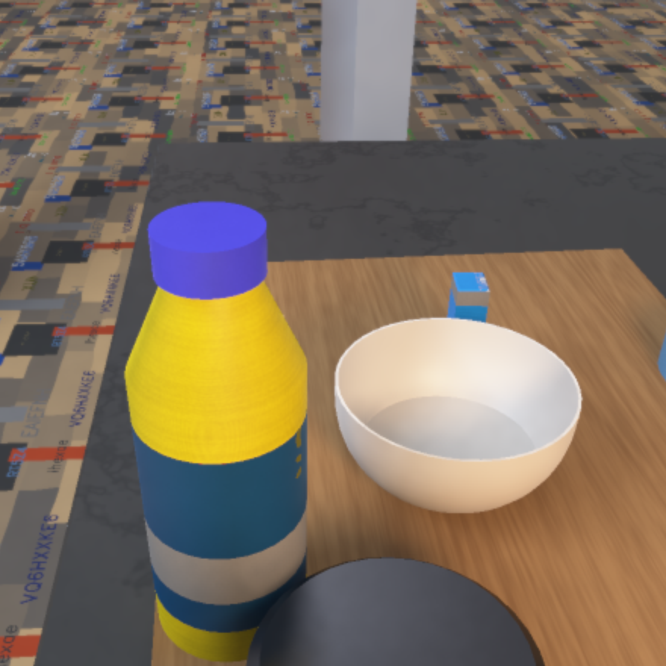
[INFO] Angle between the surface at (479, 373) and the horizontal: 67°
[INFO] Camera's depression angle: 32°
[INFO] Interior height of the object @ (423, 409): 0.035 metres
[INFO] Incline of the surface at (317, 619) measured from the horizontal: 0°
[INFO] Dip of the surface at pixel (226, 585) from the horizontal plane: 90°
